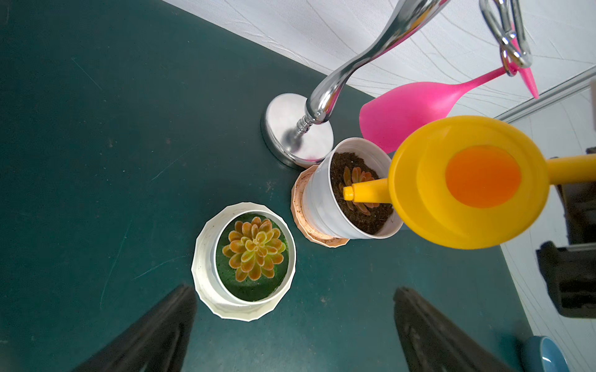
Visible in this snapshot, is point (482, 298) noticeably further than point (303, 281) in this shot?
Yes

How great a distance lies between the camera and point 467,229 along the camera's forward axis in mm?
146

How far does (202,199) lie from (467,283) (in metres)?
0.595

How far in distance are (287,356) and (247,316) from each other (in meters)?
0.079

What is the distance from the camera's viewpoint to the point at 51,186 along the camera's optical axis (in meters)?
0.226

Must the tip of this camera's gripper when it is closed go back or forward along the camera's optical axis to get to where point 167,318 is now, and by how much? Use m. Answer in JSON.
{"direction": "back", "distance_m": 0.022}

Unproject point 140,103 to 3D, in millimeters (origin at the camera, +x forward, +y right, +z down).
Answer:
(297, -220, -102)

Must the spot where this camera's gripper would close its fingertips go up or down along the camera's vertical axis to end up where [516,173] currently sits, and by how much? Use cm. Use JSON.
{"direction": "up", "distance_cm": 5.4}

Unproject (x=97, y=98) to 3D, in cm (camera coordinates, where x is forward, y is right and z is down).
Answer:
(27.5, -26.0, -10.0)

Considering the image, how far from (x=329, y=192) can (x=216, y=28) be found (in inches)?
15.33

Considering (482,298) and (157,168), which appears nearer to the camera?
(157,168)

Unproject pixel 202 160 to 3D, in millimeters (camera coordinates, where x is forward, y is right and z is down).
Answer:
(308, -137, -27)

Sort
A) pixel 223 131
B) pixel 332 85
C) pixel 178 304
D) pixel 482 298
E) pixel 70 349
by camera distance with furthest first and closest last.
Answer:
1. pixel 482 298
2. pixel 223 131
3. pixel 332 85
4. pixel 70 349
5. pixel 178 304

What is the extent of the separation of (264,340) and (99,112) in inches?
13.64

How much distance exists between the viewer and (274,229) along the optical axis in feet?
0.780

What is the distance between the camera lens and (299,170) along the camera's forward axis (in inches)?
14.80

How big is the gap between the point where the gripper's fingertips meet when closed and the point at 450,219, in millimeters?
127

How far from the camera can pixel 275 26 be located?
1.451 ft

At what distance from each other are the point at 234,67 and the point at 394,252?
458 millimetres

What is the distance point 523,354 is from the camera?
47.7cm

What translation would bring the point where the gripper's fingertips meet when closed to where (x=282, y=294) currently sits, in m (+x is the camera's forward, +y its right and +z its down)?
(0.175, -0.016, 0.088)

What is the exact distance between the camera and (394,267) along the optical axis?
1.313ft

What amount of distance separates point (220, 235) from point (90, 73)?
282 mm

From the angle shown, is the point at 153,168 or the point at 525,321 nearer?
the point at 153,168

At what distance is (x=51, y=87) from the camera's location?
0.842 feet

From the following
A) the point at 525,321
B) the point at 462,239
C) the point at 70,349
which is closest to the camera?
the point at 462,239

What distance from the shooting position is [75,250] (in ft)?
0.713
